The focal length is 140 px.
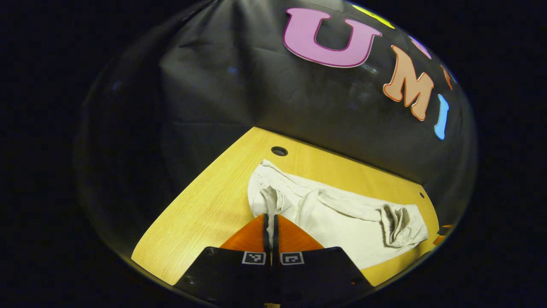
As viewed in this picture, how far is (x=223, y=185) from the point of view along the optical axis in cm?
24.3

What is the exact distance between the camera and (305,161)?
1.296ft

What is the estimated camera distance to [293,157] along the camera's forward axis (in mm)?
403

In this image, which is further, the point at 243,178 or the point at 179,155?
the point at 179,155

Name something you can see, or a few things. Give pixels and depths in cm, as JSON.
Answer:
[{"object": "yellow wooden table", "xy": [205, 205], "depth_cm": 19.2}, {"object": "trousers", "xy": [337, 214], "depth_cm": 23.1}]

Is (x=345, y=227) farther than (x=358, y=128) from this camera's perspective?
No

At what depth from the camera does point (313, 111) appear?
413 millimetres

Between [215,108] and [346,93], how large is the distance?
441mm

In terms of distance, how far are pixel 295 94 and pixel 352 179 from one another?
0.348m

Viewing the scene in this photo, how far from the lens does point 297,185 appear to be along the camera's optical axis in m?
0.278

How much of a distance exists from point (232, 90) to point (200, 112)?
0.482 feet

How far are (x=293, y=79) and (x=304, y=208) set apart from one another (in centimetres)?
39.3

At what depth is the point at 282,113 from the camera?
17.19 inches

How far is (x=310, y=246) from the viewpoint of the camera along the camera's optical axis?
3.16 inches

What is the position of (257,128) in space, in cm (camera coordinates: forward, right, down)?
(49.4, -5.8, -12.3)

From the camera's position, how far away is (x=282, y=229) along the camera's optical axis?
0.108m

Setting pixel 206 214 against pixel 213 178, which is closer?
pixel 206 214

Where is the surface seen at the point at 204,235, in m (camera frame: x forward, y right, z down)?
(0.145, -0.098, 0.125)
